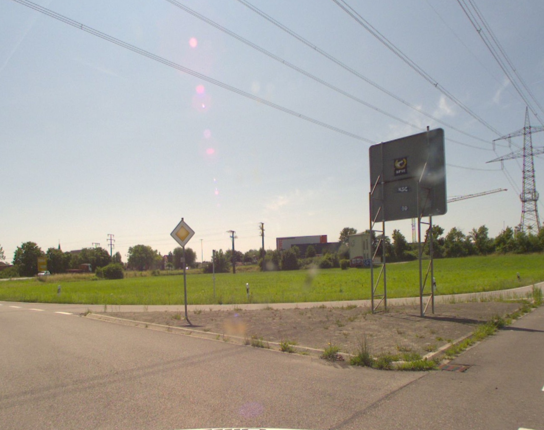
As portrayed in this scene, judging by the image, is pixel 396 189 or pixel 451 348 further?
pixel 396 189

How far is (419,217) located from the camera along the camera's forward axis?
40.3 ft

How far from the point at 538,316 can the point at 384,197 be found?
5.46m

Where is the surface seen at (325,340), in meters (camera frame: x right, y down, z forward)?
(1.05, 2.51, 8.22)

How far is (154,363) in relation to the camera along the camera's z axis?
21.6 feet

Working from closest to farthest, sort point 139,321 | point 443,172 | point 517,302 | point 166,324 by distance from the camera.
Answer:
point 166,324
point 139,321
point 443,172
point 517,302

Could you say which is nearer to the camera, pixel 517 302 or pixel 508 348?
pixel 508 348

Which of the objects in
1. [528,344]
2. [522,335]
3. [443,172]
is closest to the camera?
[528,344]

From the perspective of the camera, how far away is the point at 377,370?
20.4ft

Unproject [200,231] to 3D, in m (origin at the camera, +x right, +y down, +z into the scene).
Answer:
(-2.23, 0.50, 12.27)

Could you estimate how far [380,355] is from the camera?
21.9 ft

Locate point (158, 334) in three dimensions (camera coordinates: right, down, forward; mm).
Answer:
(-2868, 2913, 9707)

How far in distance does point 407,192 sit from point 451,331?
535cm

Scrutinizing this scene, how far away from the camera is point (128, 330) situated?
10.3m

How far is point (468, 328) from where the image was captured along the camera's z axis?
9.46 metres

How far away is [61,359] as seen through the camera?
6819 mm

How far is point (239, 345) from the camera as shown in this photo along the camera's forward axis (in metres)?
8.25

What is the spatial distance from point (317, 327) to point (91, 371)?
18.3 feet

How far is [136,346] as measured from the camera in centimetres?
809

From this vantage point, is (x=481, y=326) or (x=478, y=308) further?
(x=478, y=308)

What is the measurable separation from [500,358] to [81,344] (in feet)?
26.5

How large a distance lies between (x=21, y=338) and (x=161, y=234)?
4757 millimetres

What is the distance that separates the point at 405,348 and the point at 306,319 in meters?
4.16
